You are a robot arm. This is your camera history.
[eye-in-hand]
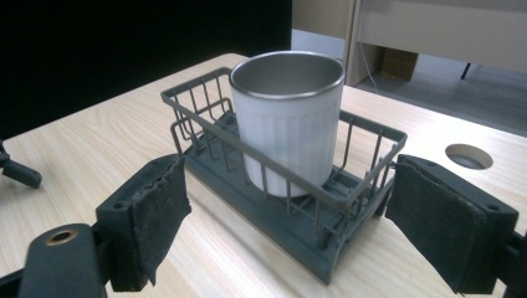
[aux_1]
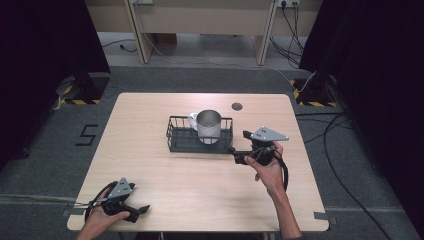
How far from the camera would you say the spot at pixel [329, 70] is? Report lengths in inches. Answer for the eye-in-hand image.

Around 9 inches.

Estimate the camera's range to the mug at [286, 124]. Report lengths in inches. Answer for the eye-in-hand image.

Around 7 inches.

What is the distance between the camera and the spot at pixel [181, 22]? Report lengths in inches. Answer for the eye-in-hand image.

Around 42 inches.

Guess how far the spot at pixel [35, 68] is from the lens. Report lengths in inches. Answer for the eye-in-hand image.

Around 31 inches.

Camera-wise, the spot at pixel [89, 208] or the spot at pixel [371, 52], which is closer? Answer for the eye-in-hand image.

The spot at pixel [89, 208].

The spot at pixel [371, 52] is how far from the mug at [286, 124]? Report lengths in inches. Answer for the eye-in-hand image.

Around 74 inches.

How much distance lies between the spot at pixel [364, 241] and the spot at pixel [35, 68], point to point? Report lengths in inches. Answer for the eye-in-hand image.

Around 38 inches.

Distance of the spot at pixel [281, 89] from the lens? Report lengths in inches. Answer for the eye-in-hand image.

Around 10 inches.

